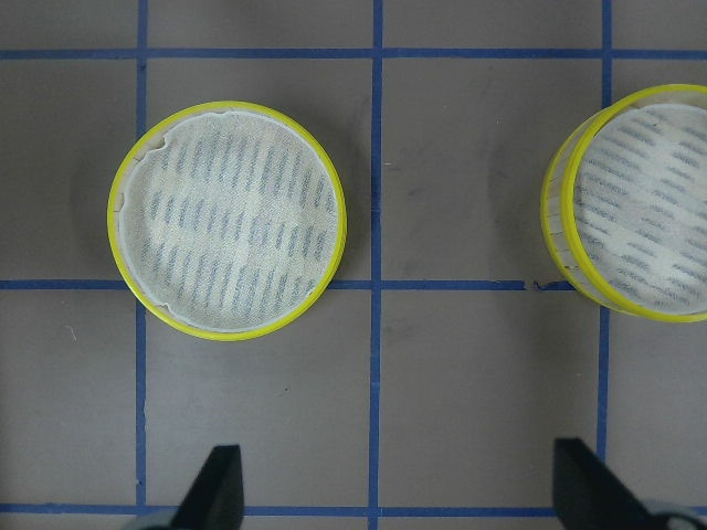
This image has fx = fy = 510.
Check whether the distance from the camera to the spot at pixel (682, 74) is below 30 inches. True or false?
true
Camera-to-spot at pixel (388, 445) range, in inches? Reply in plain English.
Its depth is about 21.0 inches.
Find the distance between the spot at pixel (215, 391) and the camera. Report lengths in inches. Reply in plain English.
I'd estimate 20.9 inches.
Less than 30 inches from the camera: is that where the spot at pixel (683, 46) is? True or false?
true
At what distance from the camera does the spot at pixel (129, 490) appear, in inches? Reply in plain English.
Roughly 21.0 inches.
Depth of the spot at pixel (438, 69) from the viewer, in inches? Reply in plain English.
That's 20.6 inches.
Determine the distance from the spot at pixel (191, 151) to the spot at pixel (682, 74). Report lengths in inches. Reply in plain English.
They're about 19.8 inches apart.
